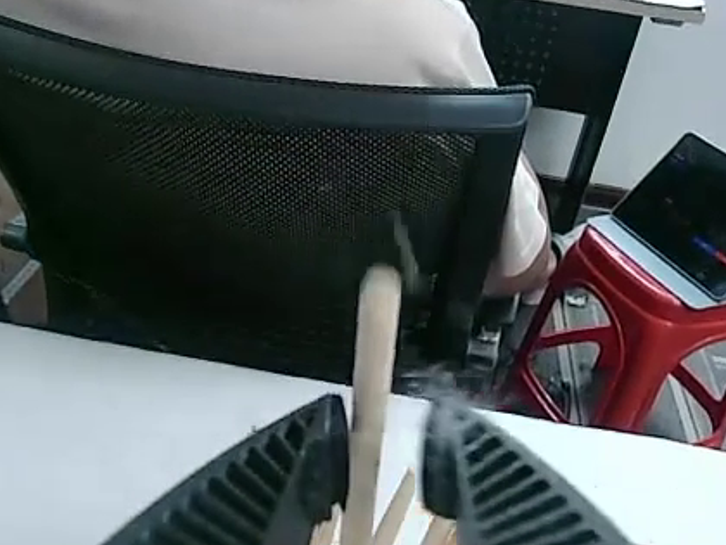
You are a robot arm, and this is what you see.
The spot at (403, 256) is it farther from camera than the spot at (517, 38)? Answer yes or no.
No
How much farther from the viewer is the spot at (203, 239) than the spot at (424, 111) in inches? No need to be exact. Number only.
6
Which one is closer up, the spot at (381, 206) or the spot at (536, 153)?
spot at (381, 206)
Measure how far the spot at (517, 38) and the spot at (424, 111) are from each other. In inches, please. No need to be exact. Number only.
57
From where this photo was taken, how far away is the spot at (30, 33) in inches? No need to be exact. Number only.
20
